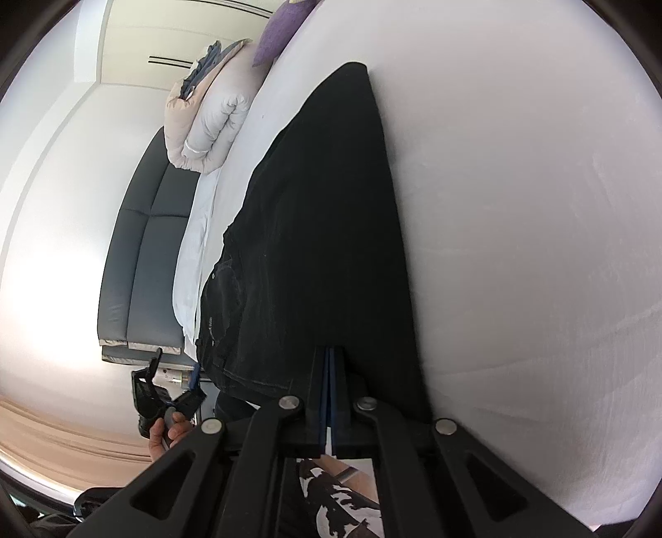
Q1. Range to the dark padded headboard at 141,257? Tell me briefly.
A1. Maybe 1366 millimeters.

Q2. I need to know if the point at 309,423 is closer than 34 millimeters to the camera.
A2. no

Q3. closest to cam between the point at 358,397 and the point at 383,195? Tell me briefly.
A3. Looks like the point at 358,397.

